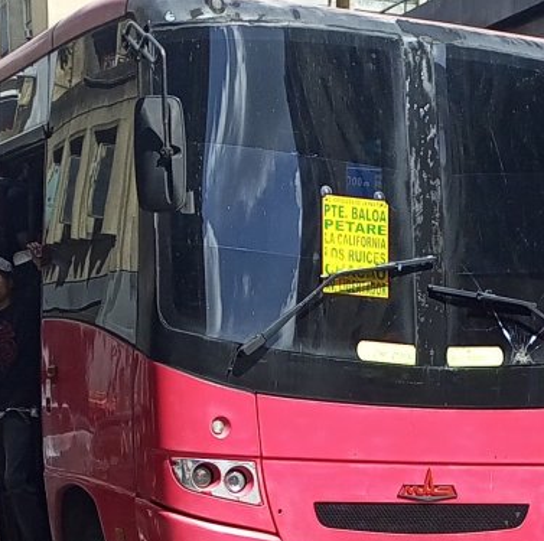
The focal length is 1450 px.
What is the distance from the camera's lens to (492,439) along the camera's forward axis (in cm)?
695

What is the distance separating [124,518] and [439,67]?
2690 mm

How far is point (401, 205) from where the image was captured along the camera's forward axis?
273 inches

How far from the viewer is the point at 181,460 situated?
6.46 meters

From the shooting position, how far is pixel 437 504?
6.82 meters

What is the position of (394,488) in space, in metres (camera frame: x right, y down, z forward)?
(0.57, 1.02, 6.74)

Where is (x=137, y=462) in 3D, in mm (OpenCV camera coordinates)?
(-620, 886, 6652)

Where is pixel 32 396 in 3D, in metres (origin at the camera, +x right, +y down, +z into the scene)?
(-1.41, 0.74, 8.51)

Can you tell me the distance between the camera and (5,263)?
8501mm

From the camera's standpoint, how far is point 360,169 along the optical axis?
692cm

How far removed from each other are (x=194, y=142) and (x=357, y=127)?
31.9 inches

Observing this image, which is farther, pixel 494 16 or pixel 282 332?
pixel 494 16

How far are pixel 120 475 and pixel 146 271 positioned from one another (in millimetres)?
1002

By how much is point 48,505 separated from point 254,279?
2.10m

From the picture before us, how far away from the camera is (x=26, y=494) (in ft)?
27.5

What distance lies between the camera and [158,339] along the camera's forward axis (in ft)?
21.4

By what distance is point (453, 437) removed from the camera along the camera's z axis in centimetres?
687

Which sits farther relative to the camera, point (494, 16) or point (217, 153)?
point (494, 16)

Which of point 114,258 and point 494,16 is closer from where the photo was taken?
point 114,258

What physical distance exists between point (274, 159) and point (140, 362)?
44.9 inches

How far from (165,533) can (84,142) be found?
2178 millimetres
